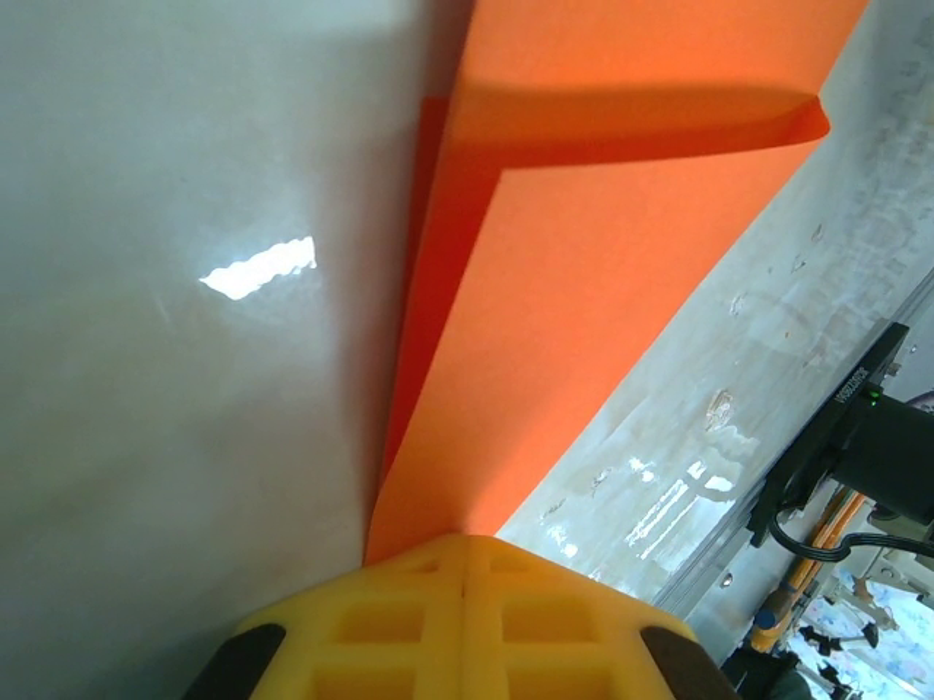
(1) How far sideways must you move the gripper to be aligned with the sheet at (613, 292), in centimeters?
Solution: 2.2 centimeters right.
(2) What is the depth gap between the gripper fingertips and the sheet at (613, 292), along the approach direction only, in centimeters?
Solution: Approximately 0.9 centimeters.
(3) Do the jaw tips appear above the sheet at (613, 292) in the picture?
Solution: No.
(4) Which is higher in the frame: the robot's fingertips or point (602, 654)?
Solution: The robot's fingertips.
